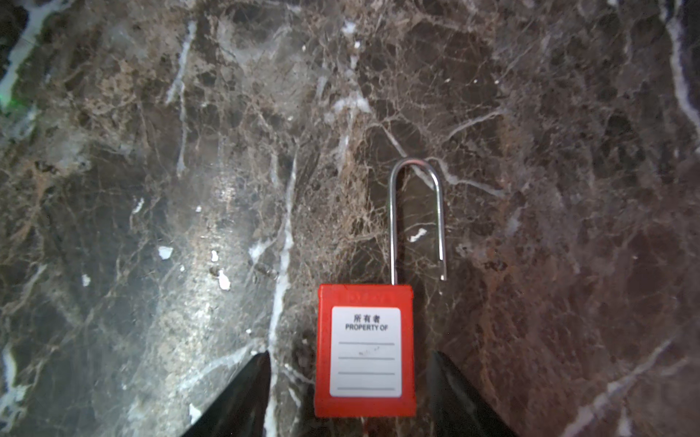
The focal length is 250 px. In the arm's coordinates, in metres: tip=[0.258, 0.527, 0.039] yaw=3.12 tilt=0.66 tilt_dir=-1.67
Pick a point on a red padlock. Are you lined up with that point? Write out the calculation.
Red padlock: at (365, 352)
Where the gripper would land, going straight down: (344, 364)
Gap right in the picture ≈ 0.009 m
Gap up in the picture ≈ 0.003 m
Picture right, in the arm's axes = (cos(yaw), sin(yaw)) = (cos(3.12), sin(3.12)) = (-1.000, 0.022)
Picture up, in the arm's axes = (-sin(yaw), cos(yaw)) = (-0.022, -1.000)
Move = gap right × picture right + gap up × picture up = 0.009 × (-1.000, 0.022) + 0.003 × (-0.022, -1.000) = (-0.009, -0.003) m
Target = tip + move = (0.258, 0.527) + (-0.009, -0.003) = (0.249, 0.524) m
Distance to move = √((-0.009)² + (-0.003)²) = 0.009 m
Lined up (within 0.02 m)? 0.009 < 0.02, so yes
